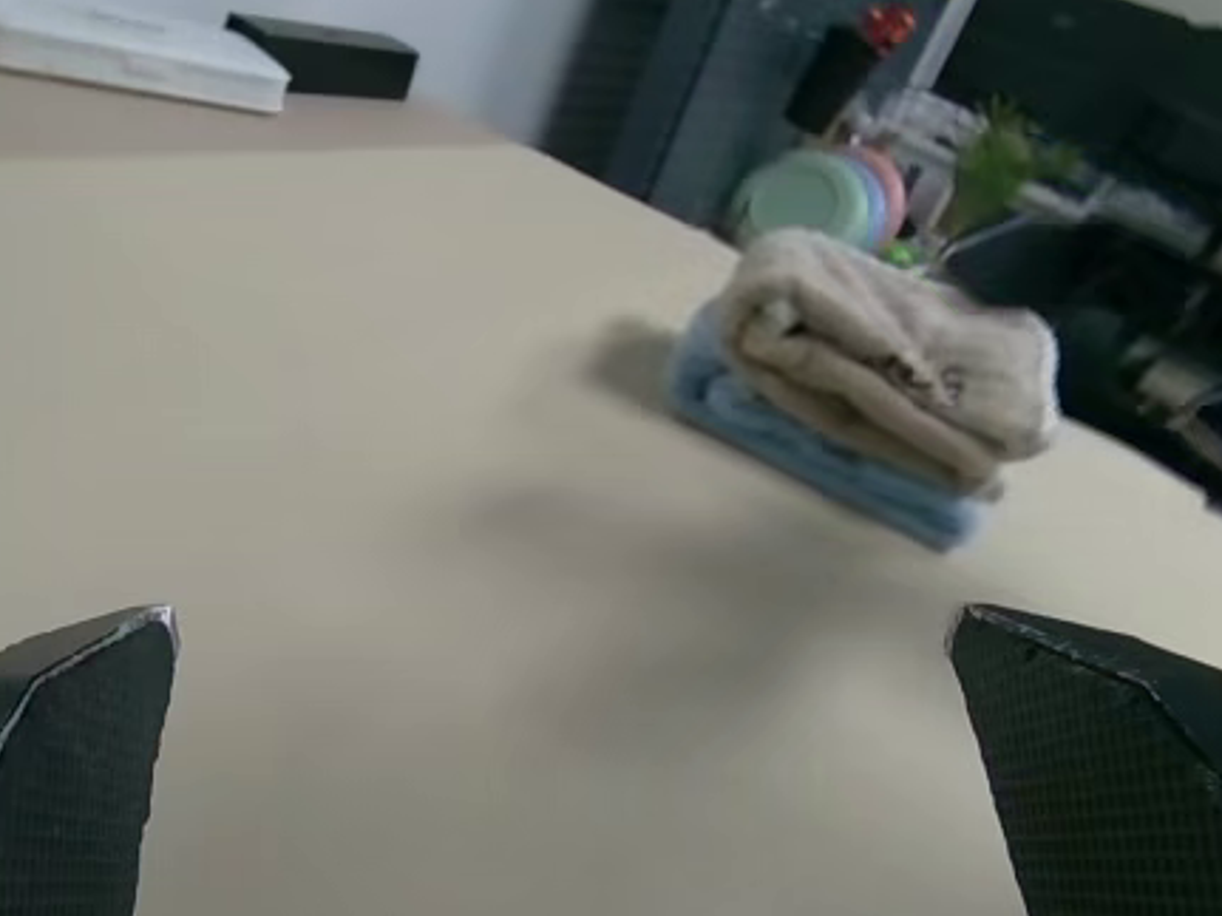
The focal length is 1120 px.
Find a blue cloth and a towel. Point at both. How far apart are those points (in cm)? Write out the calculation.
Blue cloth: pixel (707, 398), depth ≈ 51.0 cm
Towel: pixel (908, 372), depth ≈ 48.0 cm
Difference in the image plane ≈ 8.1 cm
Depth difference = 51.0 - 48.0 = 3.0 cm
Total distance = √(difference in the image plane² + depth difference²) = √(8.1² + 3.0²) = 8.6 cm
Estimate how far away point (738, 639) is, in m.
0.36
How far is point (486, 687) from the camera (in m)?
0.29
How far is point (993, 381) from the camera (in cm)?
48.7
